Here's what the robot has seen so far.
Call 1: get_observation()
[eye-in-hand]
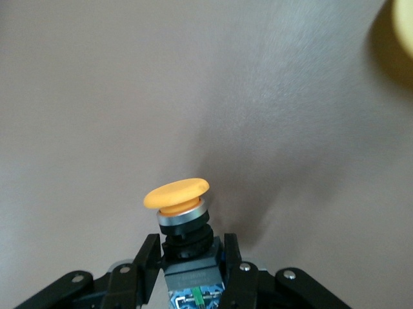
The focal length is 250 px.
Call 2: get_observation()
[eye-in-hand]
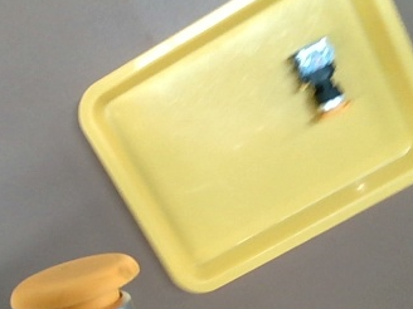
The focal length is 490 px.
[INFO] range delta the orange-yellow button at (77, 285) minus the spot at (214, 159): -42.7 centimeters
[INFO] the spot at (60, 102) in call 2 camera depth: 52.3 centimeters
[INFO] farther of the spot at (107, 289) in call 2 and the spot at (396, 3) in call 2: The spot at (396, 3) in call 2
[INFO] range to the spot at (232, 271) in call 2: 54.8 centimeters
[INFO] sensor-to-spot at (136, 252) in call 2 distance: 55.5 centimeters
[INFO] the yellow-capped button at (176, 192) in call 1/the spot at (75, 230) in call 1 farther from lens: The spot at (75, 230) in call 1
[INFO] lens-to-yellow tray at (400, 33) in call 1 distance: 13.0 centimeters
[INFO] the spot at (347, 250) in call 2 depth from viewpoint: 58.8 centimeters
